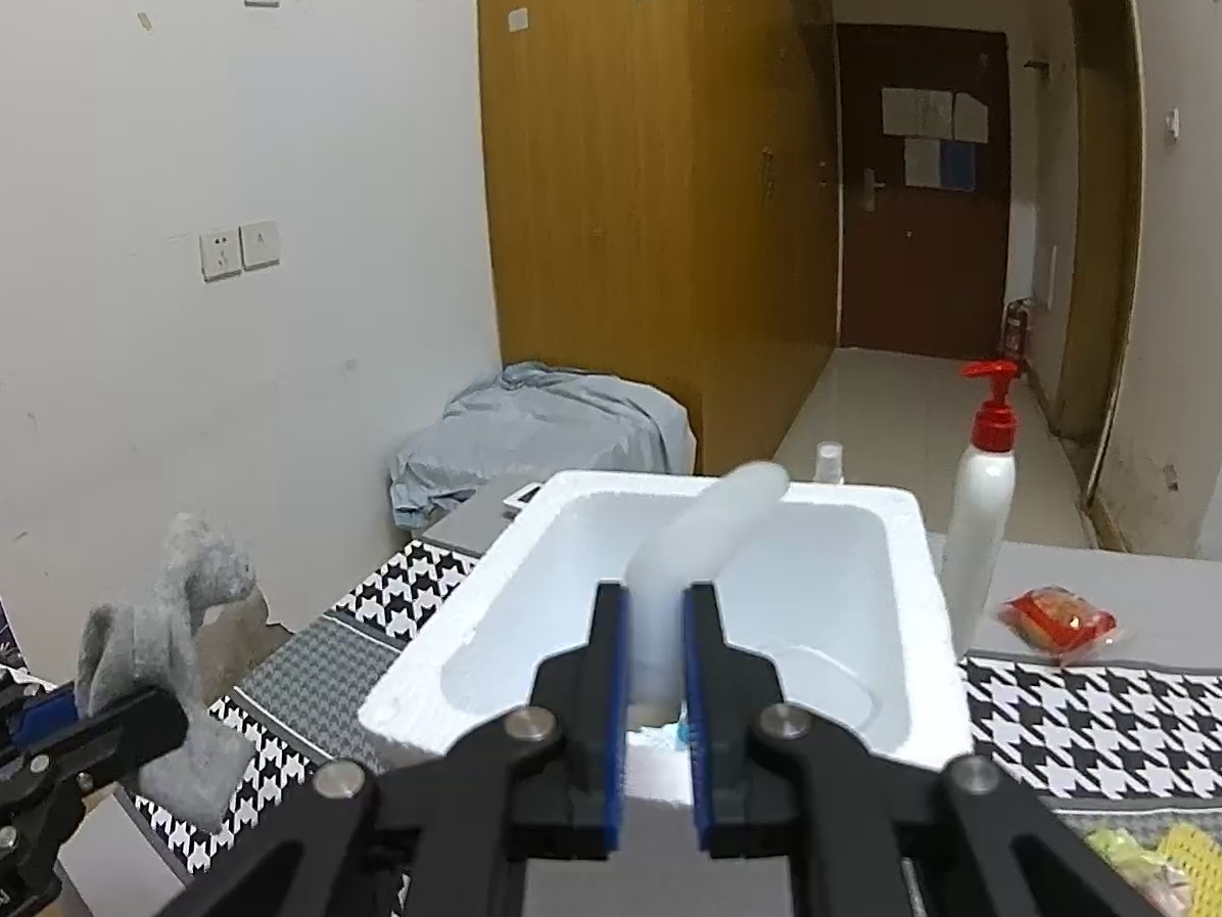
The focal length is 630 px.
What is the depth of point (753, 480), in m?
0.158
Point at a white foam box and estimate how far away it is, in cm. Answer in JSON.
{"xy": [832, 590], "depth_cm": 27.5}
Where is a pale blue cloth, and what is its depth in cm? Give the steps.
Pixel: (536, 419)
Opposite edges: (394, 461), (679, 403)
Span in pixels = √((679 − 394)² + (461 − 403)²) = 291 px
Real span ≈ 68.3 cm
Distance from the camera = focal length × real span ÷ span in pixels = 630 × 68.3 ÷ 291 = 147.9 cm
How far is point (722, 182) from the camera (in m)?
1.522
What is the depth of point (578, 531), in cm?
28.7
